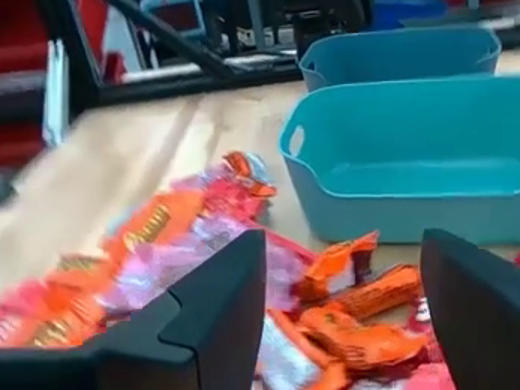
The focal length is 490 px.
How would the gripper need to translate, in its own coordinates, for its tips to touch the candy at (313, 323)?
(1) 0.2 inches to the left, 4.7 inches down, 4.9 inches forward (2) 0.2 inches to the left, 4.7 inches up, 4.9 inches forward
-> 1
How much left-right adjustment before the fingers are lined up with the teal bowl at (433, 159)?
(1) 4.3 inches to the right (2) 4.3 inches to the left
-> 1
Where along the depth axis is the teal bowl at (433, 159), counting from the camera?
(1) 17.5 inches (2) 8.4 inches
-> 1
